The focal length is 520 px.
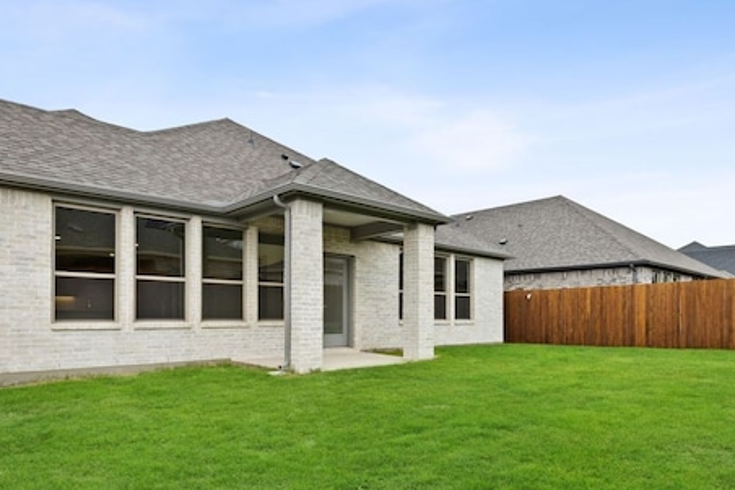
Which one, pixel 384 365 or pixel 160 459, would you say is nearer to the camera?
pixel 160 459

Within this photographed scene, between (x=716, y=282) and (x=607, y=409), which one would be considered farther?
(x=716, y=282)

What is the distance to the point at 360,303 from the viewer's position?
1327 cm

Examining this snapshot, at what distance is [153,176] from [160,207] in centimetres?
92

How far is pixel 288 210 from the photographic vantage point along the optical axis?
9517 millimetres

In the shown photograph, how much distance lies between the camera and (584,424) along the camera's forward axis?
5078 mm

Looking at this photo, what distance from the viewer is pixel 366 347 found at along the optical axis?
1329 cm

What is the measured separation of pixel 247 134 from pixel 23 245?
7124 millimetres

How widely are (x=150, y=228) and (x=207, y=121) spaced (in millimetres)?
5349

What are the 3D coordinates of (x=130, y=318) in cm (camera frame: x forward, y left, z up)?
(963, 411, -131)

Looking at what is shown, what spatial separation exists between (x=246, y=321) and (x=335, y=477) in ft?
24.6

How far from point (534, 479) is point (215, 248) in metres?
8.64

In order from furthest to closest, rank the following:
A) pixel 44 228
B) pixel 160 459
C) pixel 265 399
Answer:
pixel 44 228
pixel 265 399
pixel 160 459

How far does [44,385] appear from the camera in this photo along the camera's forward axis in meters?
8.27

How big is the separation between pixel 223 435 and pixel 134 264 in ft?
18.0

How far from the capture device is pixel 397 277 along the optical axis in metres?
14.0

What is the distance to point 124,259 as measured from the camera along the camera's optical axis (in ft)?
31.7

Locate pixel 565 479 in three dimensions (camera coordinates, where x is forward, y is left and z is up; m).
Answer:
(3.58, -1.43, -1.70)

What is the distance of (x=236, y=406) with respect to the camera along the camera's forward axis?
6.60 m

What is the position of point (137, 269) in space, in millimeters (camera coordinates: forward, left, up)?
(9855, 4072, -459)

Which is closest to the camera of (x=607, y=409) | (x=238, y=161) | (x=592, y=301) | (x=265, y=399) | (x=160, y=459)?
(x=160, y=459)

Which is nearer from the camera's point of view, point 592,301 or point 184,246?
point 184,246

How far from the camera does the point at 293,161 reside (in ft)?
47.7
